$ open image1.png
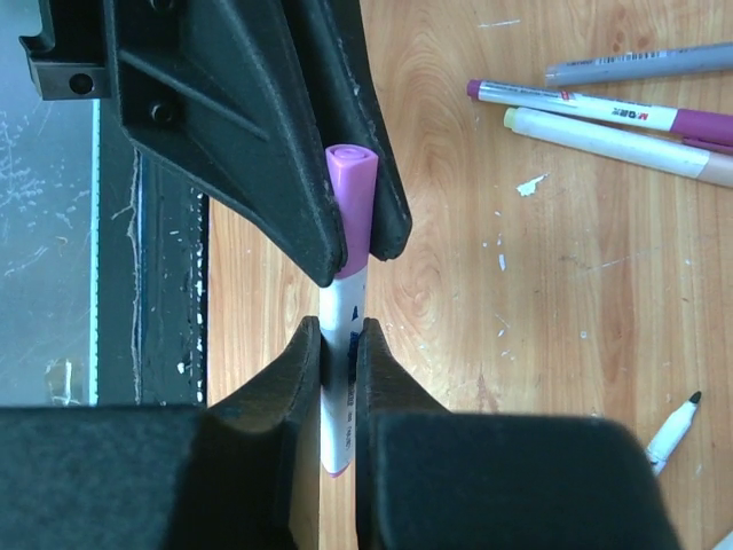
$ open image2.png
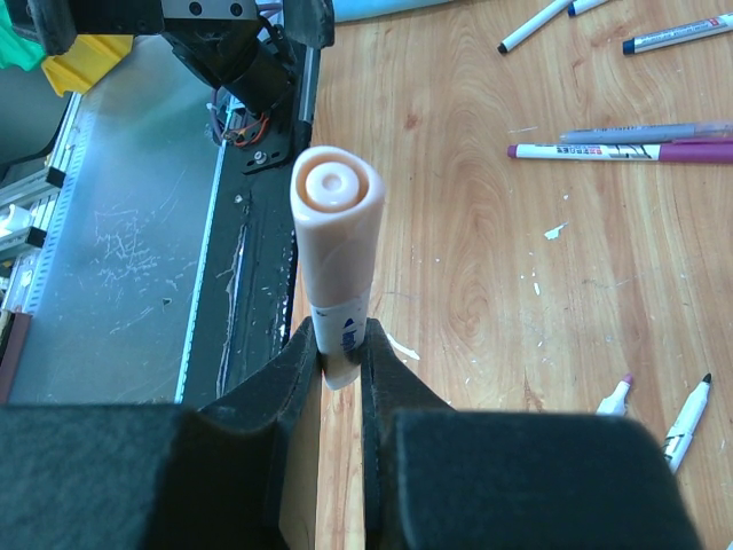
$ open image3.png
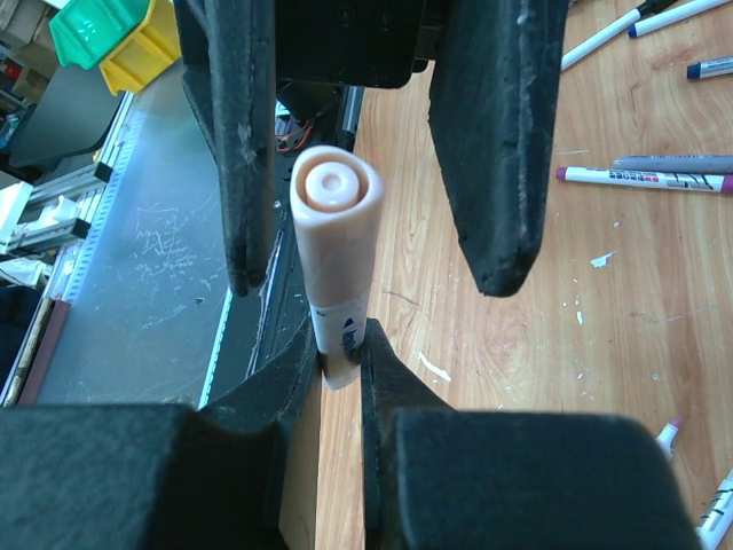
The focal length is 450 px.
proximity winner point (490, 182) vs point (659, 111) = point (490, 182)
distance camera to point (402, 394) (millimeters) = 85
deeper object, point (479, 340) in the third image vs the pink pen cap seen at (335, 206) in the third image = point (479, 340) in the third image
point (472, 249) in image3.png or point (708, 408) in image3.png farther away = point (708, 408) in image3.png
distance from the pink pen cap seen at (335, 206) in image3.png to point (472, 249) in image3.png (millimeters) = 35
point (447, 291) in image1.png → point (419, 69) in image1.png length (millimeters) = 133
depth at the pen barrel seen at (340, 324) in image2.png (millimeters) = 101
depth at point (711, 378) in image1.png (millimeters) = 199
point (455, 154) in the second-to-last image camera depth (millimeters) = 376
